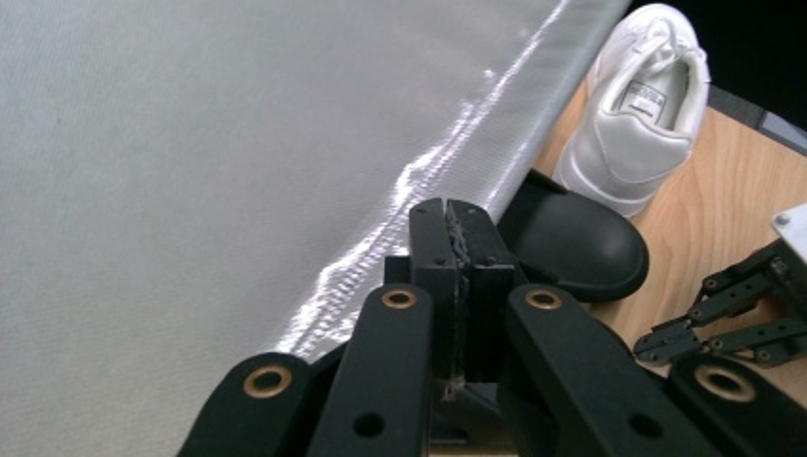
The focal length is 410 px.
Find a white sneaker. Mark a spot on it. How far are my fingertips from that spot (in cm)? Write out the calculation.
Where the fingertips would meet: at (440, 235), depth ~ 11.2 cm
White sneaker: at (636, 115), depth ~ 28.9 cm
Ahead = object depth - fingertip depth = 28.9 - 11.2 = 17.7 cm
Right of the fingertips ~ 15.4 cm
Down from the fingertips ~ -8.2 cm
Total distance = sqrt(ahead**2 + right**2 + down**2) = sqrt(17.7**2 + 15.4**2 + (-8.2)**2) = 24.9 cm
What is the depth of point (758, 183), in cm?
41.1
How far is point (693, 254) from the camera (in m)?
0.364
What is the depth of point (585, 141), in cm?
32.7
